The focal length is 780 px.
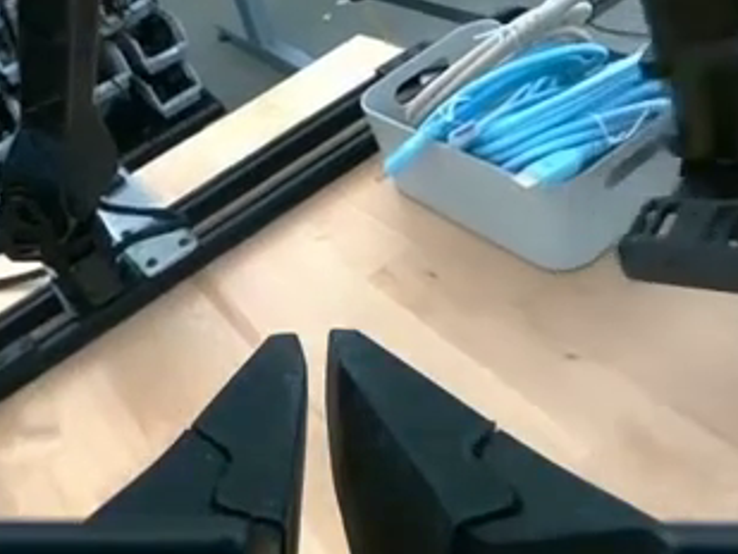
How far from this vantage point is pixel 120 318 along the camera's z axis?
583 millimetres

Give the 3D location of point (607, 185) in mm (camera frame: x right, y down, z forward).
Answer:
(139, -56, 487)

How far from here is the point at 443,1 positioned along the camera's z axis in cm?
274.3

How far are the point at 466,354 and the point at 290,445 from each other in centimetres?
43.0

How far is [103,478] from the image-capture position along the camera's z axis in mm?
481

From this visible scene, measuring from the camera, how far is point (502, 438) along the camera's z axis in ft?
0.249

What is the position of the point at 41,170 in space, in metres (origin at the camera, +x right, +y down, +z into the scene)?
(-0.212, -0.069, 0.470)

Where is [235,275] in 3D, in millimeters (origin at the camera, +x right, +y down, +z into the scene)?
(-106, -1, 595)

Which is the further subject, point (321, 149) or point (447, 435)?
point (321, 149)

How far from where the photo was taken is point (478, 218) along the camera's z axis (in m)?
0.543

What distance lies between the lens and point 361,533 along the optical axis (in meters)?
0.088

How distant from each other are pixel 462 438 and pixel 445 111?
45.0 cm

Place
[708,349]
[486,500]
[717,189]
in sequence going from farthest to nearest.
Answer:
[708,349], [717,189], [486,500]

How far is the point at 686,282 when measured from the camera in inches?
14.16

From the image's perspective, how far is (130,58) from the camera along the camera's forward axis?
2139 mm

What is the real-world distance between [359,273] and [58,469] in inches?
9.80

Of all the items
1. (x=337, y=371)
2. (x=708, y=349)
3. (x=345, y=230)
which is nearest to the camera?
(x=337, y=371)

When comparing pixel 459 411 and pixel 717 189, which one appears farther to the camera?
pixel 717 189

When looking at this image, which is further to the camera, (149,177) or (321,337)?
(149,177)

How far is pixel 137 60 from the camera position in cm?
214.1

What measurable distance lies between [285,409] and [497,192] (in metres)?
0.433

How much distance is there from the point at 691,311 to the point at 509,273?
108 millimetres

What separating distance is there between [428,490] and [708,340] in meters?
0.439
